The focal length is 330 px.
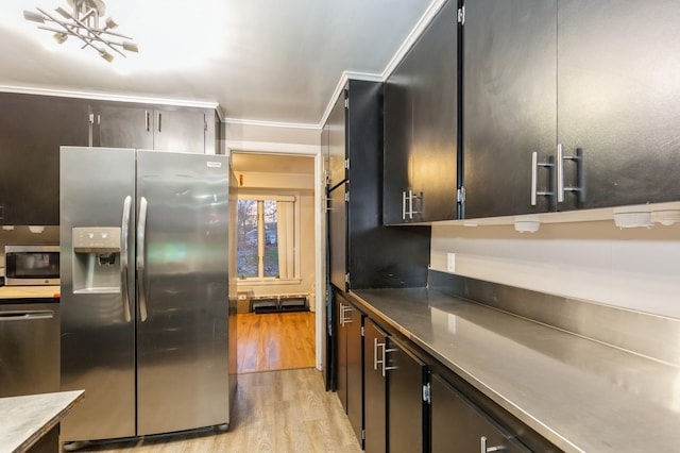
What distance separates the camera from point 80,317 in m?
2.05

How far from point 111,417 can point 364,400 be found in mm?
1610

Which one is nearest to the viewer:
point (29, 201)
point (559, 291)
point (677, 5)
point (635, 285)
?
point (677, 5)

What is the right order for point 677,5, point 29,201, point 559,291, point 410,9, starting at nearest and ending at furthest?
point 677,5
point 559,291
point 410,9
point 29,201

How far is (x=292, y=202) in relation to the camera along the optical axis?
5.70 meters

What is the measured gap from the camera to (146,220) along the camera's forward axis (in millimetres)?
2100

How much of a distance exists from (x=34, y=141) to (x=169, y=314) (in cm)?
173

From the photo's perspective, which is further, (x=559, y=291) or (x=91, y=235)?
(x=91, y=235)

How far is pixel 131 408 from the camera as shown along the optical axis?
6.87 ft

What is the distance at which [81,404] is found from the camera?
6.76 ft

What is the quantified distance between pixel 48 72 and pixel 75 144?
0.50 m

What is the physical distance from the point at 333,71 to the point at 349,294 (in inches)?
58.7

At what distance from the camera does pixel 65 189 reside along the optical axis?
80.0 inches

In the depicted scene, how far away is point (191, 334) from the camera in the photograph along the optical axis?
7.13 feet

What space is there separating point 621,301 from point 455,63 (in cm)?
106

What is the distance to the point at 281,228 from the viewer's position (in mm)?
5668

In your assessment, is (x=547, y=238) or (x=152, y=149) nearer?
(x=547, y=238)

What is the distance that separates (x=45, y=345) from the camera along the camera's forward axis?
2236mm

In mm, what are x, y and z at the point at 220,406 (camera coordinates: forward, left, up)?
(2217, 806, -1215)

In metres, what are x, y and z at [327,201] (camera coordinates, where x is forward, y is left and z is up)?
(2.88, 0.11, 0.22)

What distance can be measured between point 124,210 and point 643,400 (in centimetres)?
248

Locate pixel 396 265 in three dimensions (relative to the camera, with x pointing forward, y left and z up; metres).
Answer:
(2.23, -0.39, -0.26)

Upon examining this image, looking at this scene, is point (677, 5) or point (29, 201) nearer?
point (677, 5)
